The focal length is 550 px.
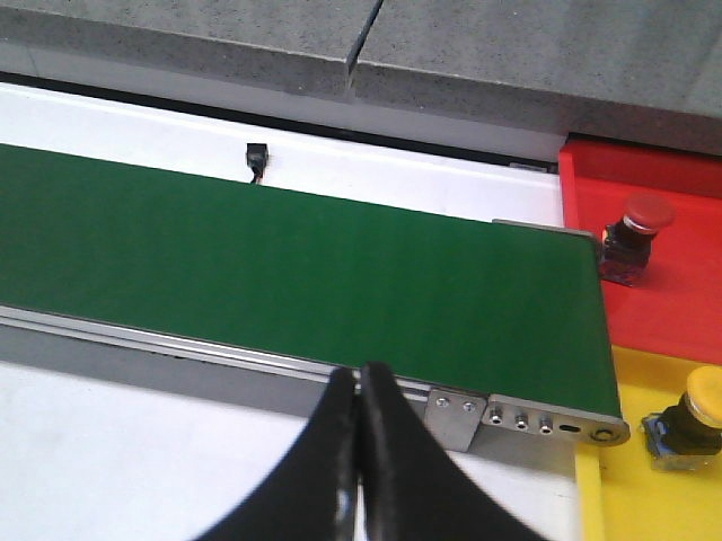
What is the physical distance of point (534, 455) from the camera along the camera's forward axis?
0.368m

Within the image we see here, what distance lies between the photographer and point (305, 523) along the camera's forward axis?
0.063 meters

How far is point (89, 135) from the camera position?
1.912 feet

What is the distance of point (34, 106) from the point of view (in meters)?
0.614

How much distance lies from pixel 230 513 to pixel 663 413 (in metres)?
0.370

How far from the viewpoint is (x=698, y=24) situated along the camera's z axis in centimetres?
63.2

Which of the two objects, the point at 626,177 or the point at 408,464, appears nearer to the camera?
the point at 408,464

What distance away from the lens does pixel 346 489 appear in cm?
7.1

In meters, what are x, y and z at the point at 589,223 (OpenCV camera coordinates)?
(0.219, -0.032, 0.528)

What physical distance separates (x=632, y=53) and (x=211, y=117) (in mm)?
447

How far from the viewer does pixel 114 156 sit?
56.3 centimetres

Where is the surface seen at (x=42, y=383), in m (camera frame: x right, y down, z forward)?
(-0.218, 0.088, 0.388)

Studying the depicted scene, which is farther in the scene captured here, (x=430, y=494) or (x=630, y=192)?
(x=630, y=192)

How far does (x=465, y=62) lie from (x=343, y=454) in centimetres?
51.8

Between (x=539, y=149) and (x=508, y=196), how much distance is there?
64 millimetres

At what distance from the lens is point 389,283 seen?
1.228 ft

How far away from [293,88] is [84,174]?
223 millimetres

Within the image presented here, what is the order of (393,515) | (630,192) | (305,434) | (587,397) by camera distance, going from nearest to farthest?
(393,515)
(305,434)
(587,397)
(630,192)

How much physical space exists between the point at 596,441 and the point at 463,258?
0.464 ft

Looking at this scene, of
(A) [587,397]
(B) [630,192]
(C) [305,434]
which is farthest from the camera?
(B) [630,192]

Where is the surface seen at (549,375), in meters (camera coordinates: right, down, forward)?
(0.114, 0.070, 0.332)

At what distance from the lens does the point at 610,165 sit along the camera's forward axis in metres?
0.558
